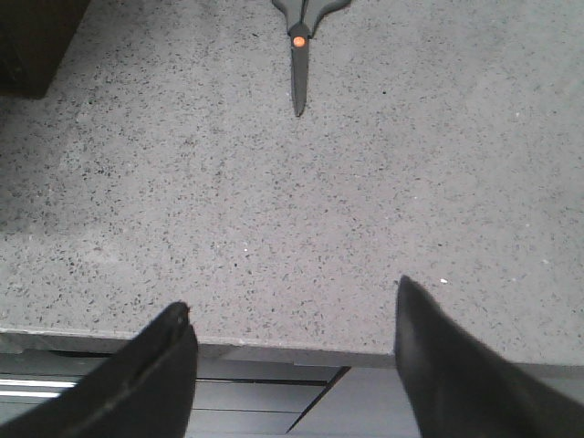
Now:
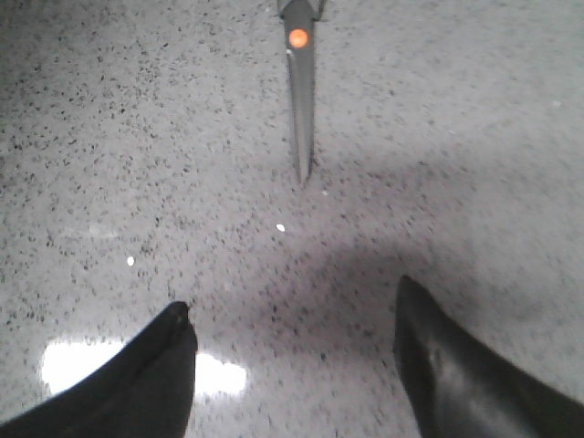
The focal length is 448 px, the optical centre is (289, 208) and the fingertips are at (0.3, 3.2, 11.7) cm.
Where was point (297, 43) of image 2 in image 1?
[298, 44]
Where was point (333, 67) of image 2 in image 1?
[321, 61]
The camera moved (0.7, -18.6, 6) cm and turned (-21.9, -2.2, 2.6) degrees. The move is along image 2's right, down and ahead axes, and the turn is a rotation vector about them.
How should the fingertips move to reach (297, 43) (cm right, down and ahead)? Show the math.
In image 1: (298, 44)
Lens distortion: small
With the camera's turn undone = (298, 44) rotated by (21.9, 2.2, -2.6) degrees = (306, -197)
Disparity in y = -197 - 43 = -240 px
Pixels from centre = -197 - 208 = -405 px
Depth = (focal length · move down - pixels from centre · move ahead) / disparity = (448 · (-18.6) - (-405) · 6) / (-240) = (-8332.8 - (-2430)) / (-240) = -5902.8 / (-240) = 24.6 cm
Right of the camera = (x - centre x) · depth / focal length = (297 - 289) · 24.6 / 448 = 0.4 cm
Down from the camera = (y - centre y) · depth / focal length = (43 - 208) · 24.6 / 448 = -9.1 cm
Offset = (right, down, depth) - fingertips = (0.4, -9.1, 24.6) - (0.3, 3.2, 11.7) = (0.1, -12.3, 12.9) cm
Would closing now pinch that exact spot? no
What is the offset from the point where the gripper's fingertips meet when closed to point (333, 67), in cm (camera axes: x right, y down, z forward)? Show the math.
In image 1: (321, 61)
Lens distortion: small
With the camera's turn undone = (321, 61) rotated by (21.9, 2.2, -2.6) degrees = (336, -172)
Disparity in y = -172 - 67 = -239 px
Pixels from centre = -172 - 208 = -380 px
Depth = (focal length · move down - pixels from centre · move ahead) / disparity = (448 · (-18.6) - (-380) · 6) / (-239) = (-8332.8 - (-2280)) / (-239) = -6052.8 / (-239) = 25.3 cm
Right of the camera = (x - centre x) · depth / focal length = (333 - 289) · 25.3 / 448 = 2.5 cm
Down from the camera = (y - centre y) · depth / focal length = (67 - 208) · 25.3 / 448 = -8.0 cm
Offset = (right, down, depth) - fingertips = (2.5, -8.0, 25.3) - (0.3, 3.2, 11.7) = (2.2, -11.2, 13.6) cm
Would closing now pinch that exact spot? no
